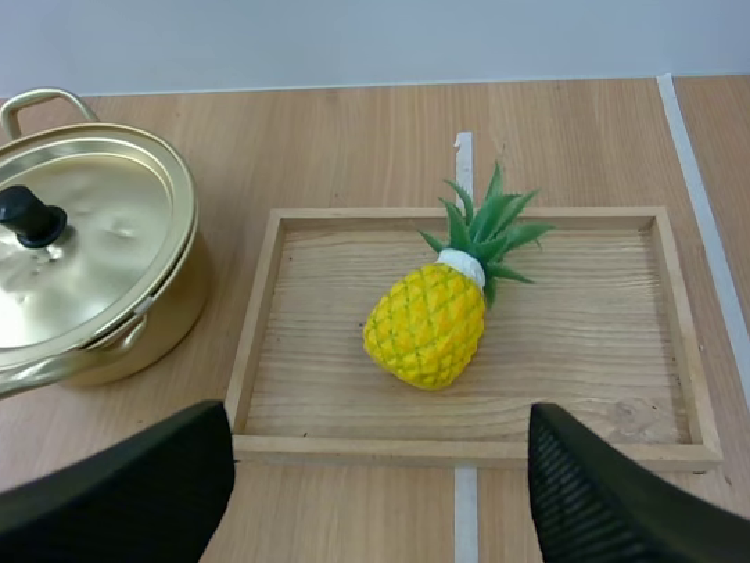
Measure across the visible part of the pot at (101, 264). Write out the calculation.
Physical size: about 16.4 cm
Edge pixels: (101, 124), (101, 383)
Apparent size = 383 - 124 = 259 px
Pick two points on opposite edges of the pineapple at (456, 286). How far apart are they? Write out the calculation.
Physical size: about 11.5 cm
Edge pixels: (403, 379), (509, 195)
Apparent size = sqrt((509 - 403)^2 + (379 - 195)^2) = 212 px
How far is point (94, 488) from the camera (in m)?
0.07
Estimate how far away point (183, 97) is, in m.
0.46
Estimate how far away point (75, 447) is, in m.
0.31
